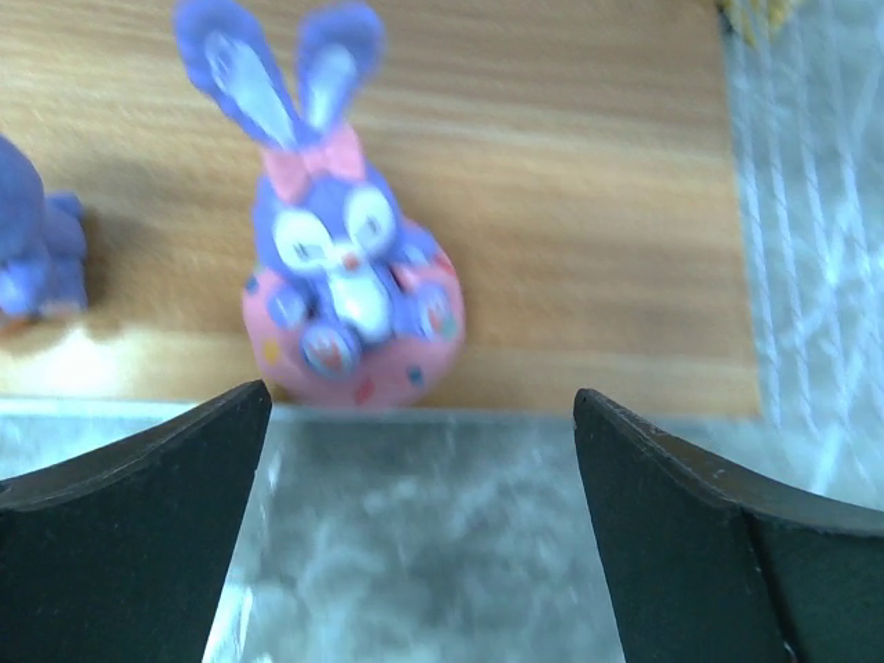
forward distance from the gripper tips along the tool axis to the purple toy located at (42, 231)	21 millimeters
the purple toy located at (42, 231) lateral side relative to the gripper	Left
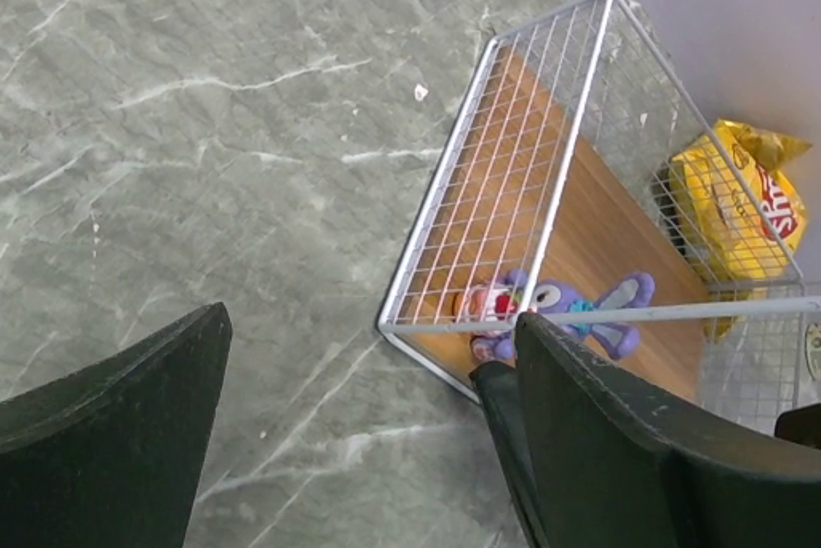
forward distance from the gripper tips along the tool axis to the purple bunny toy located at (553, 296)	90 millimeters
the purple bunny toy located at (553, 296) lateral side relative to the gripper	Right
